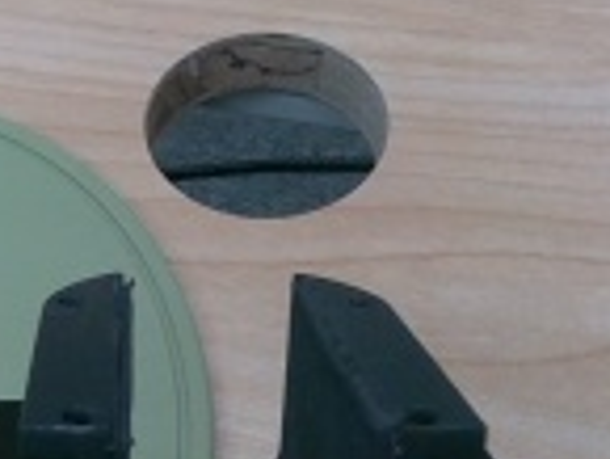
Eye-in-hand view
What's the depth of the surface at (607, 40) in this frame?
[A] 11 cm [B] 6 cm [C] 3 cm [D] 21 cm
[D]

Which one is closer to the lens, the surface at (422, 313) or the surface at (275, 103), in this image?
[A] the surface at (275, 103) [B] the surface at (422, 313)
[B]

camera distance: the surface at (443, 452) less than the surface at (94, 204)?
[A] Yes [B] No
[A]

